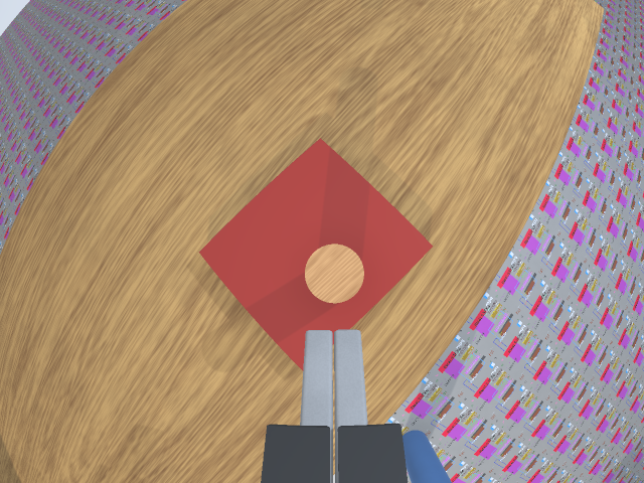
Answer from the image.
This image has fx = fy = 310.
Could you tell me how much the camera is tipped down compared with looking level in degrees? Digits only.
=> 80
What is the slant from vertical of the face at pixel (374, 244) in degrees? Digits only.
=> 90
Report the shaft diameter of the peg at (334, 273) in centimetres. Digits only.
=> 3.8
